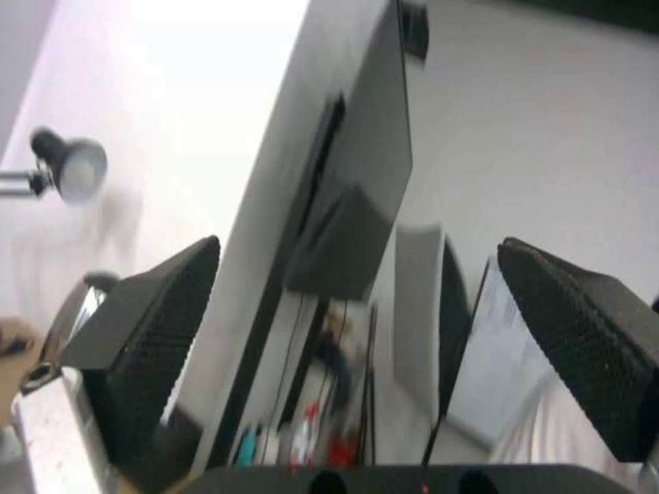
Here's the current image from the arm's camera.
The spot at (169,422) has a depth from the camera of 74.7 centimeters.
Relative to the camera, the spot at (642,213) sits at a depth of 232.3 centimeters.
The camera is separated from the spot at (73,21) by 110.3 centimeters.
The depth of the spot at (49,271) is 102.8 centimeters.
